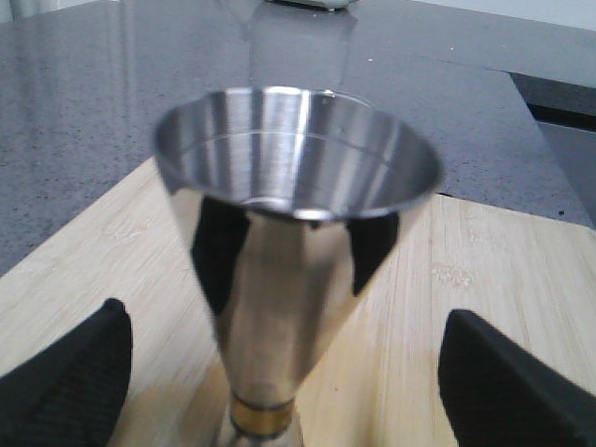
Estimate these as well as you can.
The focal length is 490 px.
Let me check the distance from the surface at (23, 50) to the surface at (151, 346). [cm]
45.4 centimeters
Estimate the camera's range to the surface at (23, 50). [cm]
50.2 centimeters
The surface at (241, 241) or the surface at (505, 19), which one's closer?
the surface at (241, 241)
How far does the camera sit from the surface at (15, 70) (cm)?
45.3 centimeters
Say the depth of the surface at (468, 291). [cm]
23.5 centimeters
